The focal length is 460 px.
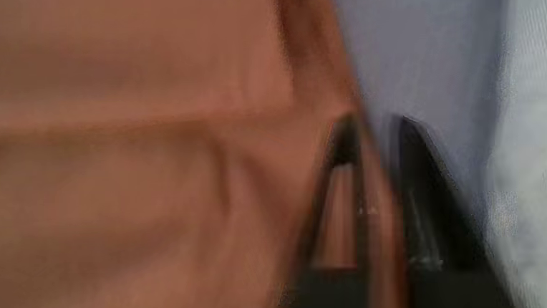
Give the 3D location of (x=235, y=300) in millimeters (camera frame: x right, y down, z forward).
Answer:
(-14, 56, 184)

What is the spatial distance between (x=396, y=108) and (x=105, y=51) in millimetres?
120

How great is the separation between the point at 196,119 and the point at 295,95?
4.2 centimetres

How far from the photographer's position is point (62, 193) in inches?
8.12

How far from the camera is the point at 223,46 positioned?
0.18 meters

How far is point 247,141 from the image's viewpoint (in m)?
0.18

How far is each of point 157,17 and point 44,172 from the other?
3.25 inches

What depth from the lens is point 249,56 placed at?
173mm

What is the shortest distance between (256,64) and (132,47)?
54 millimetres

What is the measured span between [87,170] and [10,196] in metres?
0.04

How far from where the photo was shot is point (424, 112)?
18.1 centimetres

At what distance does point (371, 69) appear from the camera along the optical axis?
186 millimetres

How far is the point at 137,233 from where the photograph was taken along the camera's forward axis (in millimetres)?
198

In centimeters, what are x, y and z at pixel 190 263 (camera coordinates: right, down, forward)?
(-3.2, 4.3, 19.0)

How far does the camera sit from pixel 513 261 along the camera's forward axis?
0.557 feet

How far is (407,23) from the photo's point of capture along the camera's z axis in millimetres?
179

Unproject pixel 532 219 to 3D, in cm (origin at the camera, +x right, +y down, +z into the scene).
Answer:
(9.7, 2.5, 16.3)

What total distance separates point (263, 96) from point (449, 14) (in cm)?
8.0
